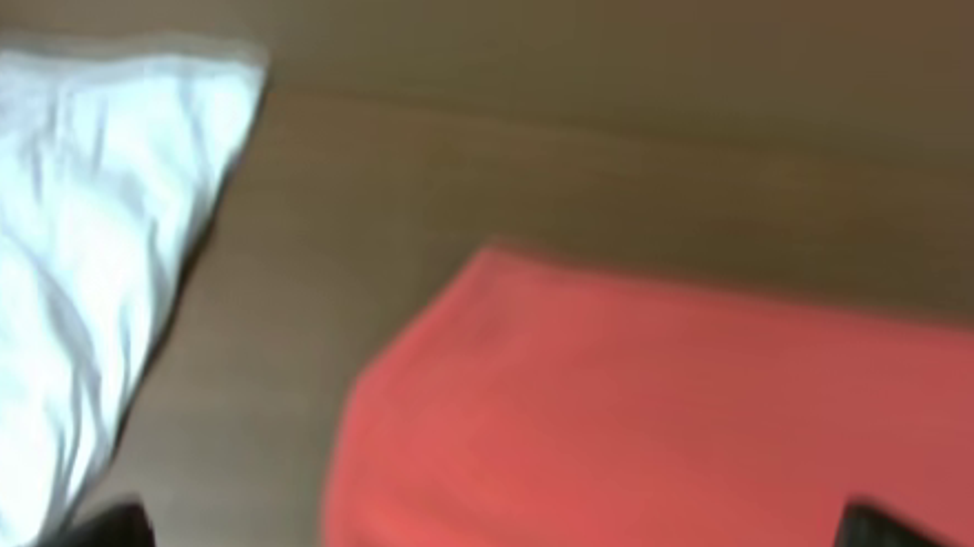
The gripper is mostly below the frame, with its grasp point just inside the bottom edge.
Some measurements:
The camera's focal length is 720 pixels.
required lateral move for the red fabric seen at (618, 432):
right
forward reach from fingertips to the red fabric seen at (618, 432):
20.2 cm
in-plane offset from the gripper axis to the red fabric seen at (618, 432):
5.7 cm right / 14.1 cm down
